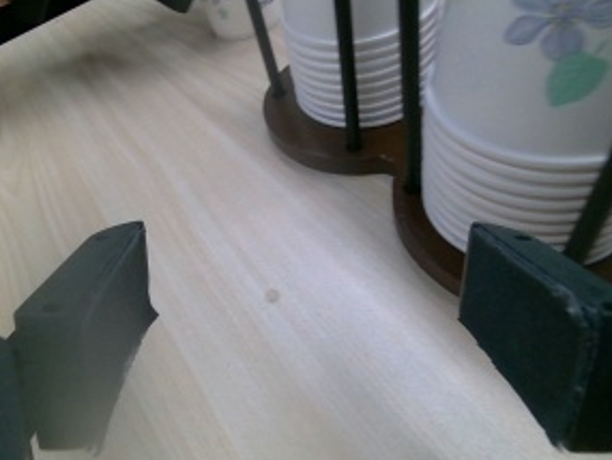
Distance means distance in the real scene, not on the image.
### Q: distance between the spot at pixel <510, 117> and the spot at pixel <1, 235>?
0.253 metres

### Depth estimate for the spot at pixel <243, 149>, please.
0.252 metres

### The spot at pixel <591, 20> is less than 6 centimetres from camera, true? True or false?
false

